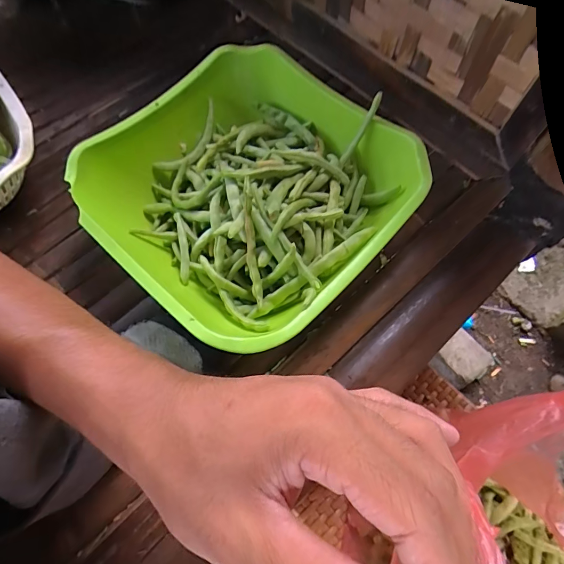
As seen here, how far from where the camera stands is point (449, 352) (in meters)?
0.888

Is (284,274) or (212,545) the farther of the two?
(284,274)

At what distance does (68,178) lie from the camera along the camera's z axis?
370 millimetres

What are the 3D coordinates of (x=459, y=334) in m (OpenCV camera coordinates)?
(0.403, 0.119, 0.888)

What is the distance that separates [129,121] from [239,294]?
21.2 cm

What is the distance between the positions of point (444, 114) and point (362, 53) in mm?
144

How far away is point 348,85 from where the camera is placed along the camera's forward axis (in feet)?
1.813

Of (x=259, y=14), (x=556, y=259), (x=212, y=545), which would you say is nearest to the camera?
(x=212, y=545)

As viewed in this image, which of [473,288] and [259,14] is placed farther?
[259,14]

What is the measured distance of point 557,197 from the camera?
42.6 centimetres

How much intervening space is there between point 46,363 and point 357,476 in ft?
0.411

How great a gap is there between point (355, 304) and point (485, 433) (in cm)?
16.9

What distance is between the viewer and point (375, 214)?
0.410 meters

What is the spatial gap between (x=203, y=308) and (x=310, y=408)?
26.9 centimetres

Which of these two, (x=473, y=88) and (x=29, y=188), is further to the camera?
(x=29, y=188)

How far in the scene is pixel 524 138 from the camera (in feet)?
1.404

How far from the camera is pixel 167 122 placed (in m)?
0.421

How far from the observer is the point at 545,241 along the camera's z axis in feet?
1.574

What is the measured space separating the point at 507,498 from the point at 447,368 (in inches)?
18.76

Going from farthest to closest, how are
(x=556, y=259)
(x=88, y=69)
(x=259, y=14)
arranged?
1. (x=556, y=259)
2. (x=259, y=14)
3. (x=88, y=69)

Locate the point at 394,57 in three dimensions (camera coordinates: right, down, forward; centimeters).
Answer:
(14.1, -28.1, 49.1)

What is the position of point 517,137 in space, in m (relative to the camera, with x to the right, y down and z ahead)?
(0.261, -0.160, 0.434)

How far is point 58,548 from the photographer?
33.3cm
